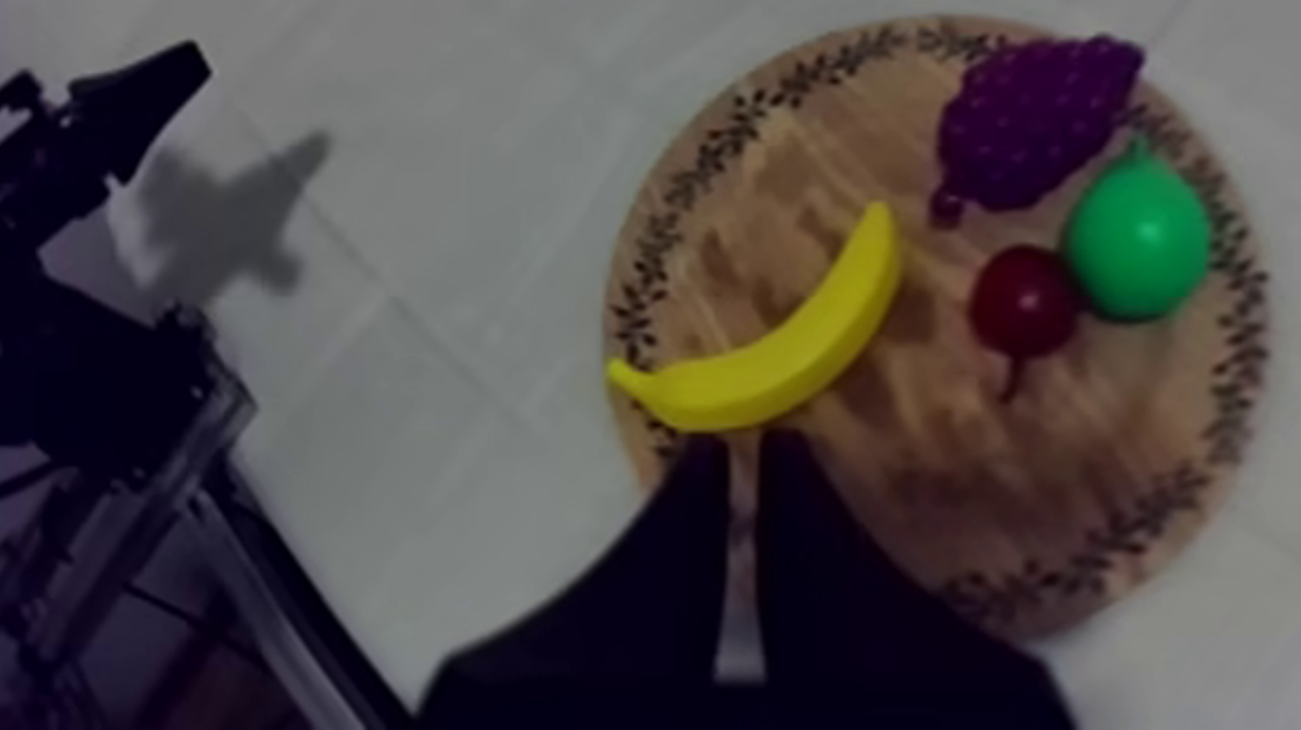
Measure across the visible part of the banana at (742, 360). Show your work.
Physical size ≈ 12.5 cm
Endpoints: (654, 414), (902, 263)
Apparent size = √((902 - 654)² + (414 - 263)²) = 290 px
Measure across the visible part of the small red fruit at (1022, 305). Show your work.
Physical size ≈ 4.6 cm
Endpoints: (986, 342), (1064, 264)
Apparent size = √((1064 - 986)² + (342 - 264)²) = 110 px
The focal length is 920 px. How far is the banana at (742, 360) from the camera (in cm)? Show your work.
Distance = focal length · physical size / apparent size = 920 · 12.5 / 290 = 39.7 cm
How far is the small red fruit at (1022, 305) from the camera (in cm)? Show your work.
Distance = focal length · physical size / apparent size = 920 · 4.6 / 110 = 38.5 cm
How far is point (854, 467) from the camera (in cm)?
39.1
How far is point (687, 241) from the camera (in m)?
0.443
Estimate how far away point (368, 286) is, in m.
0.482
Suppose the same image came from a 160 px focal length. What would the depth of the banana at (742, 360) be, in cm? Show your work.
Distance = focal length · physical size / apparent size = 160 · 12.5 / 290 = 6.9 cm
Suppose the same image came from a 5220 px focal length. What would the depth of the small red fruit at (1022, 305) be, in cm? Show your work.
Distance = focal length · physical size / apparent size = 5220 · 4.6 / 110 = 218.3 cm
